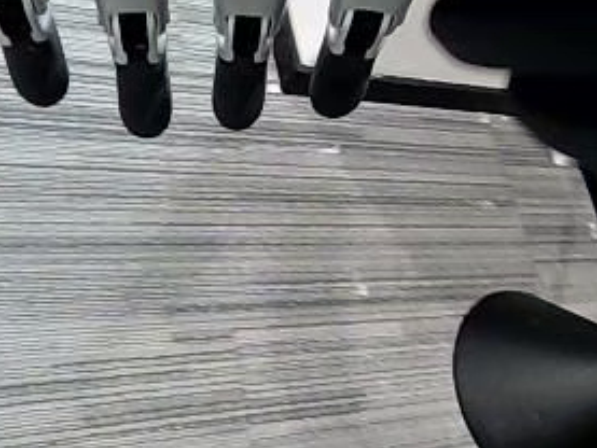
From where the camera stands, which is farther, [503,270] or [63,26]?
[503,270]

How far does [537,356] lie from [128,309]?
46.7 centimetres

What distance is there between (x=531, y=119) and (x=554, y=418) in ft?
2.546

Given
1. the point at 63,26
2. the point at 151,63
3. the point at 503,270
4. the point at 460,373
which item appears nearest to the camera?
the point at 151,63

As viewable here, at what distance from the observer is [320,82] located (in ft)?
0.598

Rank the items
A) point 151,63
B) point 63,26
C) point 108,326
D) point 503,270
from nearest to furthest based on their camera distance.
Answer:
point 151,63
point 108,326
point 63,26
point 503,270

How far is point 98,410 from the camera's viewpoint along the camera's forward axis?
0.569 metres

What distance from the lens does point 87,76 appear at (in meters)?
0.680

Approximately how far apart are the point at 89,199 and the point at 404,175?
1.365 feet

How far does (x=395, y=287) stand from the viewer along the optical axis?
0.811 m

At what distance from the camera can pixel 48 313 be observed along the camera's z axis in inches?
22.59

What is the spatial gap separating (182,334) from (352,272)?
9.02 inches

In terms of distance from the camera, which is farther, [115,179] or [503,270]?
[503,270]

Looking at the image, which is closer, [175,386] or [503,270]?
[175,386]

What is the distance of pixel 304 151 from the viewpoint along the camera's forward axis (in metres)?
0.807

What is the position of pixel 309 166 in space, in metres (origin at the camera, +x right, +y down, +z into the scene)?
(0.011, -0.067, 0.803)

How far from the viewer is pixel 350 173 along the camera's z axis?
83.5 centimetres

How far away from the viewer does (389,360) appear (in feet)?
2.514

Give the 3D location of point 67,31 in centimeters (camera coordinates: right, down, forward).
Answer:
(-24.2, -20.4, 68.5)

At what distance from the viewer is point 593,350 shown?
2.520 ft

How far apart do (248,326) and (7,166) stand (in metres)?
0.284

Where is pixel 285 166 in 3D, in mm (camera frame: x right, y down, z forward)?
(-16, -66, 782)

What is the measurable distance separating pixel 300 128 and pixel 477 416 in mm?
386
